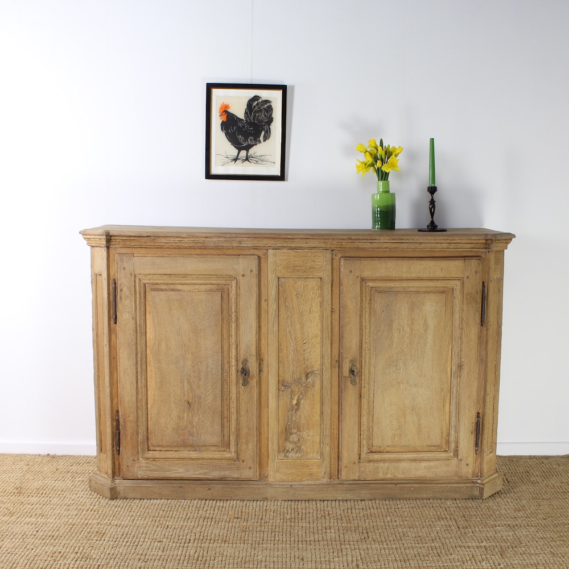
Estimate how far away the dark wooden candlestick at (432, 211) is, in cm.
269.7
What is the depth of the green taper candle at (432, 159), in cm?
265.2
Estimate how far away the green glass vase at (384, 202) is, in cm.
268.0
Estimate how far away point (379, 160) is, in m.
2.701
